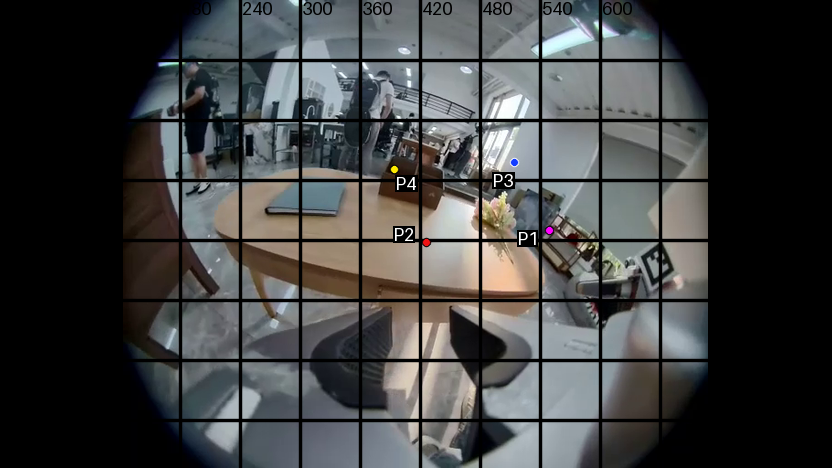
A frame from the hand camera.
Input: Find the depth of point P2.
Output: 0.270 metres.
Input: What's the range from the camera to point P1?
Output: 1.894 metres.
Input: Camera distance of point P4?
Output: 0.445 metres.
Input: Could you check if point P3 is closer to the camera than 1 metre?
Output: No.
